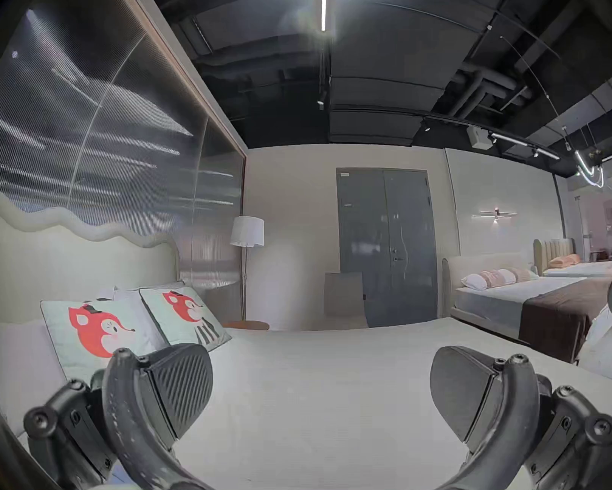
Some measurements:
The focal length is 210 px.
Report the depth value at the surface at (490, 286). Around 2.045 meters.
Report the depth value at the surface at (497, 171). Around 2.777 meters.
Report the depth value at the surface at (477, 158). Around 2.834 meters.
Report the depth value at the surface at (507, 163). Around 2.772 meters.
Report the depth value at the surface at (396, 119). Around 2.364 meters.
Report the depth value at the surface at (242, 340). Around 1.113 meters.
